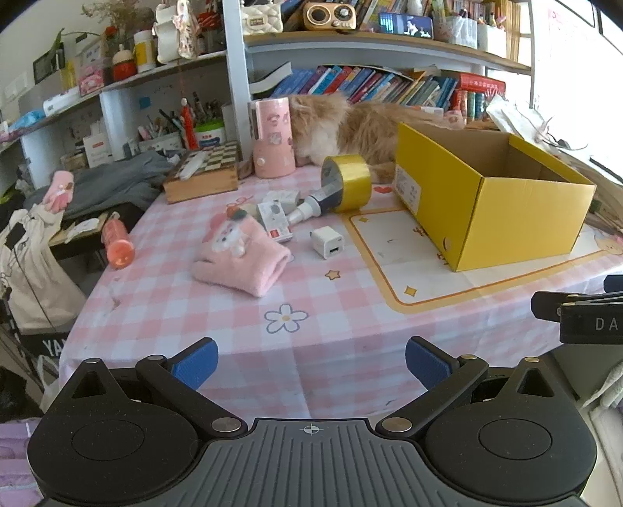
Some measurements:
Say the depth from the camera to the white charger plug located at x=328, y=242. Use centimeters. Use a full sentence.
From where the picture was taken, the white charger plug located at x=328, y=242 is about 32.3 centimeters away.

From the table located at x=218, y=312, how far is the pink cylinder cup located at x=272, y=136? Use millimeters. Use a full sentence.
The Euclidean distance from the table located at x=218, y=312 to the pink cylinder cup located at x=272, y=136 measures 378 millimeters.

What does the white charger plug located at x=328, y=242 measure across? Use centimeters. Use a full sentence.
The white charger plug located at x=328, y=242 has a width of 3.6 centimeters.

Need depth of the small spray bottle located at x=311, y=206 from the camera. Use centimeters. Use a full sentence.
Relative to the camera, the small spray bottle located at x=311, y=206 sits at a depth of 39.9 centimeters.

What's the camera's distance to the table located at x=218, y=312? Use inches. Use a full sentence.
Looking through the camera, the table located at x=218, y=312 is about 10.8 inches away.

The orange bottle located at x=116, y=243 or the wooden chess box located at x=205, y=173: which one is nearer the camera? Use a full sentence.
Of the orange bottle located at x=116, y=243 and the wooden chess box located at x=205, y=173, nearest the camera position is the orange bottle.

